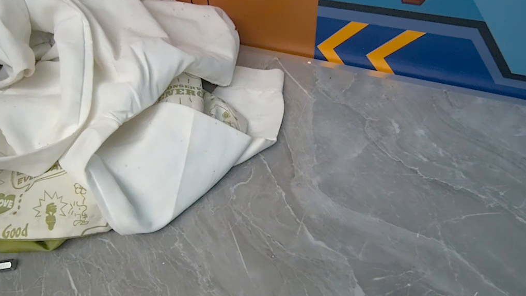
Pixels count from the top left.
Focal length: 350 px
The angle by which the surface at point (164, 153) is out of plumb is 66 degrees.
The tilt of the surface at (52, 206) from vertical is 57 degrees.
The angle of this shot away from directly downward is 45 degrees.
